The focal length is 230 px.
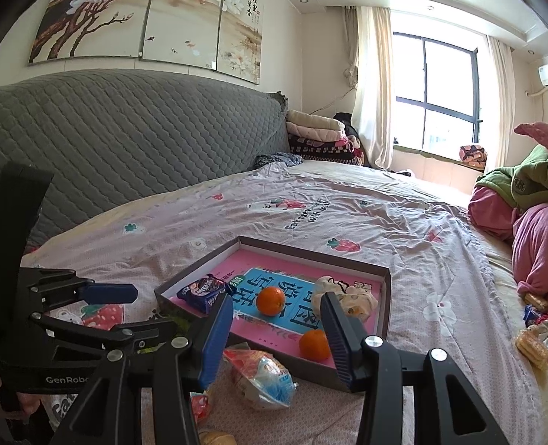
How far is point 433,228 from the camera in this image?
1.778ft

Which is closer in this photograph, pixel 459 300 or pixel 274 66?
pixel 459 300

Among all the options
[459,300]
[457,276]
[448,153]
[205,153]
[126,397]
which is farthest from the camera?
[448,153]

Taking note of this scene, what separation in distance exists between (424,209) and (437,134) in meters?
2.86

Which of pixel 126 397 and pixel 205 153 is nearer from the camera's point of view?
pixel 126 397

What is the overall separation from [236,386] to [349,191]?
845mm

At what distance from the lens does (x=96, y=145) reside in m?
0.58

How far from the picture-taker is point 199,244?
0.46m

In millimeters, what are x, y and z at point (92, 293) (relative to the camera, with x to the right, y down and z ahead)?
(-154, 56, 140)

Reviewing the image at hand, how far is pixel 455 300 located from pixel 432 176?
265.7cm

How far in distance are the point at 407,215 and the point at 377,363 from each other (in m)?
0.71

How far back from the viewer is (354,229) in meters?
0.56

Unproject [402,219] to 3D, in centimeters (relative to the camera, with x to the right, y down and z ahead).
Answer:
(38.8, -1.5, 61.5)

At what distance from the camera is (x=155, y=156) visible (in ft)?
2.69

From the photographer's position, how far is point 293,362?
0.19 metres

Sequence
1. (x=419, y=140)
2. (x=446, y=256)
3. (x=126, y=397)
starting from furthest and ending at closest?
(x=419, y=140) > (x=446, y=256) > (x=126, y=397)

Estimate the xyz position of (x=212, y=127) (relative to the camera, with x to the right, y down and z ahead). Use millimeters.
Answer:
(-326, -509, 1111)

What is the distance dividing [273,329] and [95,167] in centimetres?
76.9

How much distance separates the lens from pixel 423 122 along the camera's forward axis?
2591 mm

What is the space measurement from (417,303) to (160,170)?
3.169 feet

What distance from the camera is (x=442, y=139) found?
8.247 ft

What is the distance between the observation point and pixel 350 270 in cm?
37.7

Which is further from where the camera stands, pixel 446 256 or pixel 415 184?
pixel 415 184
